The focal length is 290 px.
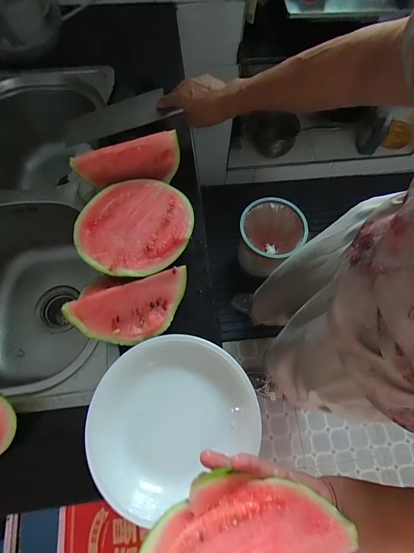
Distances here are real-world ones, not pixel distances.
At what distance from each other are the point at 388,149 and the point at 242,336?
1.165 metres

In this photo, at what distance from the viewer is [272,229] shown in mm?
1152

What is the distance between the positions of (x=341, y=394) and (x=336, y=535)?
194 mm

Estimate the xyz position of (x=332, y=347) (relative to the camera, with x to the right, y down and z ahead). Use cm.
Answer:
(17.6, 10.0, 40.4)

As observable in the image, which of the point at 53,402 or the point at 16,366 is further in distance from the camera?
the point at 16,366

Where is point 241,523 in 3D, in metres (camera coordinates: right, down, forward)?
(0.031, 0.223, 0.260)

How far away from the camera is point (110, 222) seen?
1.455ft

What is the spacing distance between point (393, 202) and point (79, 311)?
45.7 centimetres

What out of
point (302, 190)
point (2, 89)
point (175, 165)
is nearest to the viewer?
point (175, 165)

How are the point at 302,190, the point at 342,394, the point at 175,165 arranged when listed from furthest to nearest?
the point at 302,190 → the point at 175,165 → the point at 342,394

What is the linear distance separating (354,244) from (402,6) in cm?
97.3

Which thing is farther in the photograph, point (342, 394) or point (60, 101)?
point (60, 101)

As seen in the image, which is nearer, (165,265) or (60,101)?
(165,265)

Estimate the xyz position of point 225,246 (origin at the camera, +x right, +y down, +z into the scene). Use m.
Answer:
(0.092, -0.145, 1.406)

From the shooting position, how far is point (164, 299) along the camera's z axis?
1.452 ft

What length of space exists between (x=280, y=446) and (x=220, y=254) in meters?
0.836

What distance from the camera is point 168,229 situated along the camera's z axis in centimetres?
43.2

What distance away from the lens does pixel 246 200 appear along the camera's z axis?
4.996 ft

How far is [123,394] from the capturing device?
1.324 ft

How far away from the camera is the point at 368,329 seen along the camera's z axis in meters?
0.352

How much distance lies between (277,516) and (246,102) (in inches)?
20.44

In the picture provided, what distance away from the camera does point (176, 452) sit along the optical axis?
0.396m

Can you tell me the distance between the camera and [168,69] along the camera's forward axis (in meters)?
1.075
